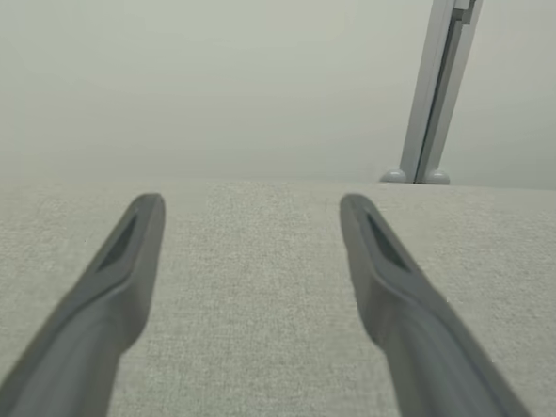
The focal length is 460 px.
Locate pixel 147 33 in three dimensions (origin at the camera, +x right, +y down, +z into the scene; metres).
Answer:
(-0.182, -0.244, 0.623)

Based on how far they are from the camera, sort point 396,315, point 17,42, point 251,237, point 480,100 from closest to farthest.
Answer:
1. point 396,315
2. point 251,237
3. point 17,42
4. point 480,100

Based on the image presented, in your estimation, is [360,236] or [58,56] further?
[58,56]

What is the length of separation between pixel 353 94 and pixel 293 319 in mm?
483

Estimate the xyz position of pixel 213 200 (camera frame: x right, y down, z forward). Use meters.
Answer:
(-0.055, -0.007, 0.388)

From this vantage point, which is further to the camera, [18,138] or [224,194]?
[18,138]

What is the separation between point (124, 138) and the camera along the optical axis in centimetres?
70.5

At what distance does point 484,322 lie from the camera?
269 mm

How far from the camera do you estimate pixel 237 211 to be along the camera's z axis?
37.1 cm

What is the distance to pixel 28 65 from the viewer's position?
2.103 feet

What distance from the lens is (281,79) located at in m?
0.663

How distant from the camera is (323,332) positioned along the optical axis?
259mm

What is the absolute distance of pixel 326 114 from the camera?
691mm

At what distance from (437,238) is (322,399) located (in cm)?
17.0

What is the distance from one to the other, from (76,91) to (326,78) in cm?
37.0

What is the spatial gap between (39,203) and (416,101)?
0.536 meters

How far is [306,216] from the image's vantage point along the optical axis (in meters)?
0.371

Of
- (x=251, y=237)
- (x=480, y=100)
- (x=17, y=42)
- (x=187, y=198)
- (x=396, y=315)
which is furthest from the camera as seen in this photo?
(x=480, y=100)

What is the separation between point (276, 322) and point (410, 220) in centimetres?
16.2

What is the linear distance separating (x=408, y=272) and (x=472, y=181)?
2.436ft

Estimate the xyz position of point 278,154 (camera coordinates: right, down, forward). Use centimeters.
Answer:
(0.1, -8.5, 72.5)

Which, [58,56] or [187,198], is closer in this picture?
[187,198]

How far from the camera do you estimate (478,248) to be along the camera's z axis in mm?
337
